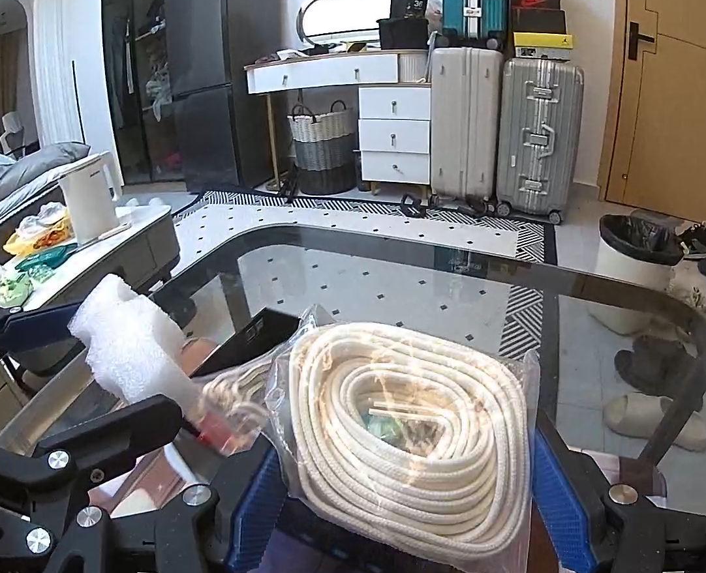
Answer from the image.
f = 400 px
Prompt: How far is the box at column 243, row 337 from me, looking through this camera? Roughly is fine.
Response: 0.3 m.

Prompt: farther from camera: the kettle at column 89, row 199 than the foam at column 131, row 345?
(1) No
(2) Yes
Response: (2)

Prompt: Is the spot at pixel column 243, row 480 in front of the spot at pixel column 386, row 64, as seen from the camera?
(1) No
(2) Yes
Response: (2)

